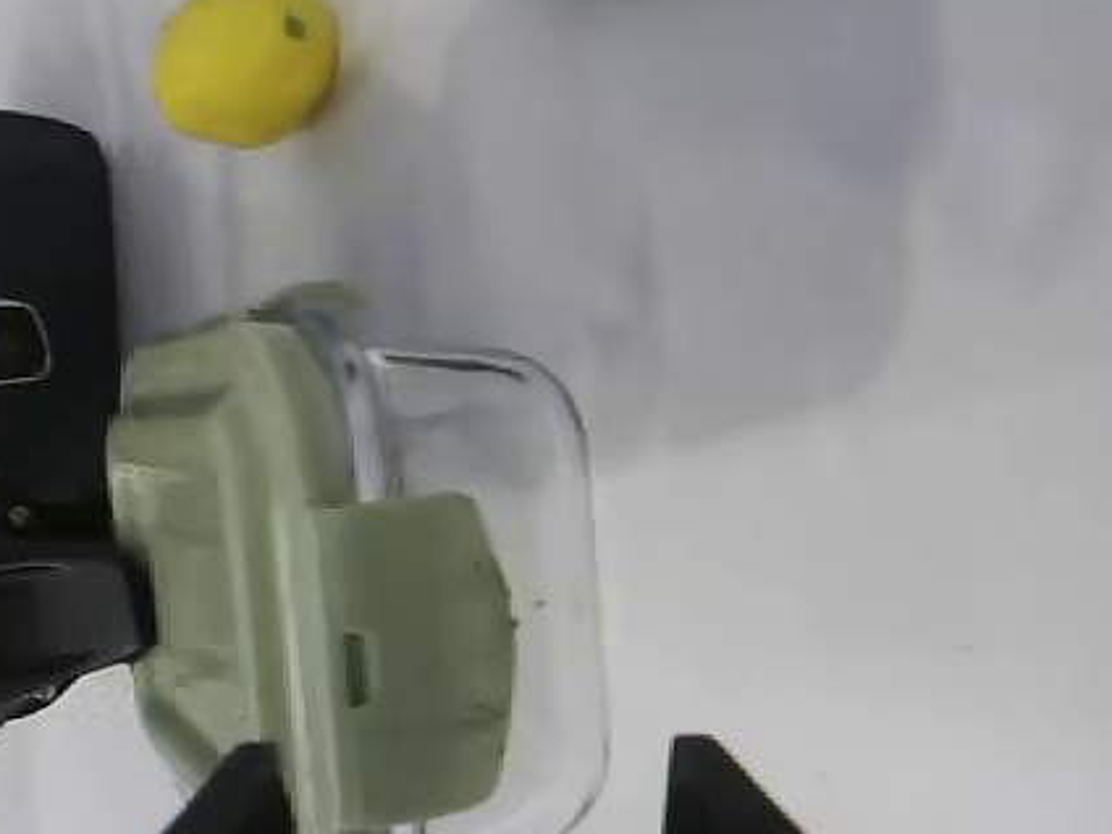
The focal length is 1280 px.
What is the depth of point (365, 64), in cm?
41.0
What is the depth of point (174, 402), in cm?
24.5
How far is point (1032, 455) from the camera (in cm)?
25.4
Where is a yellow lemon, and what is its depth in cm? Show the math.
Pixel: (247, 56)
Endpoints: (156, 61), (344, 61)
Apparent size = 344 - 156 = 188 px
Physical size ≈ 6.0 cm
Depth = focal length · physical size / apparent size = 1280 · 6.0 / 188 = 40.9 cm
